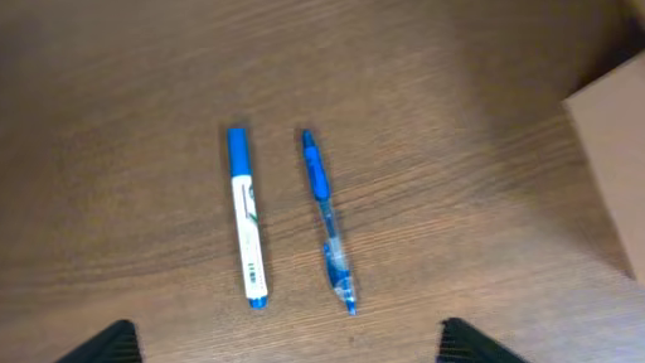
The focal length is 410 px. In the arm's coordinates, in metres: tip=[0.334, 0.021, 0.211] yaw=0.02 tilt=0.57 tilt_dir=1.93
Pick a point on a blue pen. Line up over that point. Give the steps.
Blue pen: at (339, 275)
Going straight down, the gripper lands at: (353, 262)
Error right in the picture ≈ -0.009 m
Error up in the picture ≈ -0.009 m
Picture right, in the arm's axes = (cos(yaw), sin(yaw)) = (cos(0.02), sin(0.02)) = (1.000, 0.020)
Picture up, in the arm's axes = (-sin(yaw), cos(yaw)) = (-0.020, 1.000)
Move = error right * picture right + error up * picture up = -0.009 * (1.000, 0.020) + (-0.009) * (-0.020, 1.000) = (-0.009, -0.009) m
New position = tip + move = (0.334, 0.021) + (-0.009, -0.009) = (0.325, 0.012) m
Distance to move = sqrt((-0.009)^2 + (-0.009)^2) = 0.013 m
Lined up to begin with (within 0.02 m)? 0.013 < 0.02, so yes
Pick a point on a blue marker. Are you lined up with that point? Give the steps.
Blue marker: at (247, 221)
Going straight down, the gripper lands at: (353, 262)
Error right in the picture ≈ -0.078 m
Error up in the picture ≈ 0.031 m
Picture right, in the arm's axes = (cos(yaw), sin(yaw)) = (cos(0.02), sin(0.02)) = (1.000, 0.020)
Picture up, in the arm's axes = (-sin(yaw), cos(yaw)) = (-0.020, 1.000)
Move = error right * picture right + error up * picture up = -0.078 * (1.000, 0.020) + 0.031 * (-0.020, 1.000) = (-0.079, 0.029) m
New position = tip + move = (0.334, 0.021) + (-0.079, 0.029) = (0.255, 0.050) m
Distance to move = sqrt((-0.079)^2 + 0.029^2) = 0.084 m
Lined up (within 0.02 m)? 0.084 >= 0.02, so no
